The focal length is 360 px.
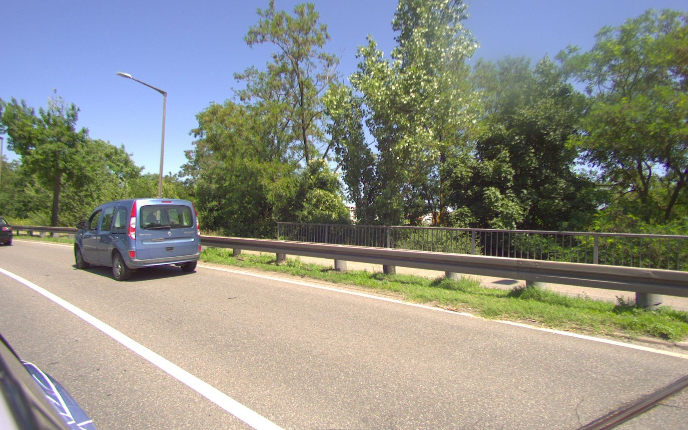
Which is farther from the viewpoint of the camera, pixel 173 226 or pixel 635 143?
pixel 635 143

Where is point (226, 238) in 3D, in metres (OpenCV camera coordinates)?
(-3.25, 0.68, 10.34)

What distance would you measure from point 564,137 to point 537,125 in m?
1.20

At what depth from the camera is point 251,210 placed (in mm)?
17110

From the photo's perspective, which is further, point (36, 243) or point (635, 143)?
point (36, 243)

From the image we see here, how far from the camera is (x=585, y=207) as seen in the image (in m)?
11.6

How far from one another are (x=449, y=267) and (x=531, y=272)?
125cm

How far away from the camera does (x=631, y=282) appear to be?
4.50 metres

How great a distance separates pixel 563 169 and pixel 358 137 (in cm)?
722

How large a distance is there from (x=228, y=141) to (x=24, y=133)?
15.3m

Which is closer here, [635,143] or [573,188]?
[635,143]

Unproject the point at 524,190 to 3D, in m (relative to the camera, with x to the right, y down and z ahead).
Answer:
(6.21, -0.76, 11.93)

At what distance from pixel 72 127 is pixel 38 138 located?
2.28 m

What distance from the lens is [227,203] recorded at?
707 inches

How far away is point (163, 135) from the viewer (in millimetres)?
21230

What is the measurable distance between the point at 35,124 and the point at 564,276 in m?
26.2

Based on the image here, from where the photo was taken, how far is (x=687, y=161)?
30.5 ft

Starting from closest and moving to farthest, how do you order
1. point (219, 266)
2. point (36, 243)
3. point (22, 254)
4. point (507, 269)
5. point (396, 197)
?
point (507, 269), point (219, 266), point (396, 197), point (22, 254), point (36, 243)

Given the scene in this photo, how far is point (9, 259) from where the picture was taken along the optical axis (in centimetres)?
1181

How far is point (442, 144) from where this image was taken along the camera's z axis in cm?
984

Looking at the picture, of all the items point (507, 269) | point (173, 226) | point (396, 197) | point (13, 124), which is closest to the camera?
point (507, 269)

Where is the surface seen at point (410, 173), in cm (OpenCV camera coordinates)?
(213, -115, 1058)

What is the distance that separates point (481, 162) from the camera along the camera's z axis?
1240 centimetres
